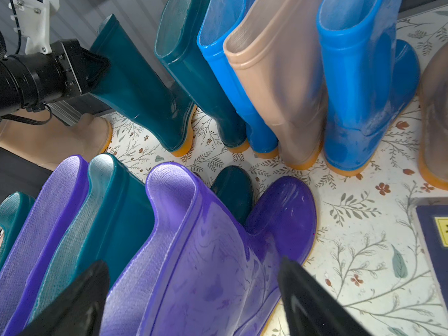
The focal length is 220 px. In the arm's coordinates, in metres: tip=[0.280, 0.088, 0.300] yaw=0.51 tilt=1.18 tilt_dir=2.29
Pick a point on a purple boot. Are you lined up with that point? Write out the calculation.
Purple boot: pixel (215, 226)
Where the gripper would land, going straight down: (299, 315)
Offset right in the image ~ -0.015 m
Offset up in the image ~ 0.039 m
Image right, in the arm's axes = (cos(yaw), sin(yaw)) = (cos(0.51), sin(0.51)) = (0.873, 0.488)
Image up, in the arm's axes = (-sin(yaw), cos(yaw)) = (-0.488, 0.873)
Move = offset right * image right + offset up * image up = -0.015 * (0.873, 0.488) + 0.039 * (-0.488, 0.873) = (-0.032, 0.027) m
Target = tip + move = (0.280, 0.088) + (-0.032, 0.027) = (0.248, 0.115) m
Length of the move = sqrt((-0.032)**2 + 0.027**2) = 0.042 m
Lined up (within 0.02 m)? 0.042 >= 0.02, so no
